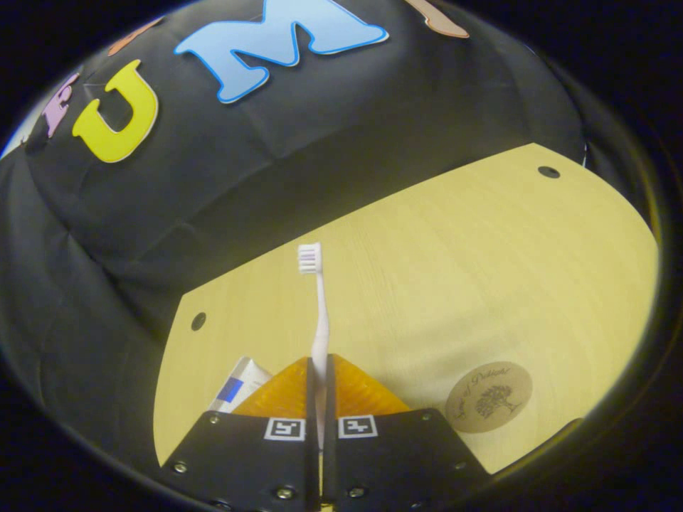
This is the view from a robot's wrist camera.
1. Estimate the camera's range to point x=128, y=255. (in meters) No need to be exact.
0.43m.
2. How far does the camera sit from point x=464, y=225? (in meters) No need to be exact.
0.36m.
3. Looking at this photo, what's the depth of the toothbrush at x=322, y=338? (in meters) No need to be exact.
0.15m.
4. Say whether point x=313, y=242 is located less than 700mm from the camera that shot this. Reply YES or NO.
YES.
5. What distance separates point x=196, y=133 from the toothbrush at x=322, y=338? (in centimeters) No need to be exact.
47cm.
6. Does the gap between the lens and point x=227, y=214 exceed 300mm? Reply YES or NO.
YES.
